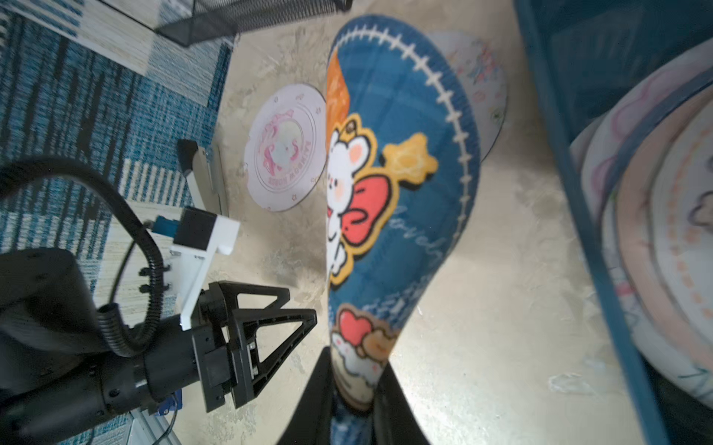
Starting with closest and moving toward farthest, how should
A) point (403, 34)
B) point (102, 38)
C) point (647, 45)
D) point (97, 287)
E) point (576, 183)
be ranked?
point (403, 34) → point (576, 183) → point (647, 45) → point (102, 38) → point (97, 287)

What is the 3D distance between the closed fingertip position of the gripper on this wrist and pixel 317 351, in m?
0.24

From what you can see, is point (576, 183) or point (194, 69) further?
point (194, 69)

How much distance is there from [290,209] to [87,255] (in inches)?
15.74

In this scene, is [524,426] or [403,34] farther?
[524,426]

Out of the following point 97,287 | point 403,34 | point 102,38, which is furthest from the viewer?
point 97,287

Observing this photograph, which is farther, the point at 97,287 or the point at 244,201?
the point at 97,287

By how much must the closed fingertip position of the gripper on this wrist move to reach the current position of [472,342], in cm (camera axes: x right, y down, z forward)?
(10.6, 4.9, 12.6)

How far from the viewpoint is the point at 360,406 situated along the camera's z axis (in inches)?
2.67

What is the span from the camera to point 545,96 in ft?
0.48

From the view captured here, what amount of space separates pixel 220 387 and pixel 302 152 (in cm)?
26.7

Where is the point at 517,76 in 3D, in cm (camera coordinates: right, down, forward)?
(14.9, -12.1, 22.4)

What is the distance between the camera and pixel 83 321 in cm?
16.3

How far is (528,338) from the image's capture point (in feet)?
0.66

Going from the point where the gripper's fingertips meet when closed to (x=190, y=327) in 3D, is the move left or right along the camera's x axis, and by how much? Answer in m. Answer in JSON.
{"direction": "left", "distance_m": 0.134}

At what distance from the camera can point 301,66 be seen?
1.239 ft

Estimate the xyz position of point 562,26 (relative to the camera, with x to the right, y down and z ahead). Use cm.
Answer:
(17.5, -15.1, 20.7)

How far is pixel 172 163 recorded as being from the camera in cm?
51.6

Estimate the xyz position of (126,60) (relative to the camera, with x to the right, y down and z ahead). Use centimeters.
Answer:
(-38.7, -25.7, 42.8)

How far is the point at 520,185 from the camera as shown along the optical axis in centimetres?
21.4

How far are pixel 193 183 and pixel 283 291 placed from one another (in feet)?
0.84

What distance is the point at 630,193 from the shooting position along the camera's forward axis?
0.487 ft

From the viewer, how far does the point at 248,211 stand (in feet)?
1.34

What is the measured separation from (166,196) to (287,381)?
43.3 cm

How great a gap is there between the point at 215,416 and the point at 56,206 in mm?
406

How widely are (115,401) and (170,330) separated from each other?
0.163ft

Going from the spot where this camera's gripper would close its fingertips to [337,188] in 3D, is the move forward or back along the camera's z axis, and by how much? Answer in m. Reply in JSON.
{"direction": "back", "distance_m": 0.028}
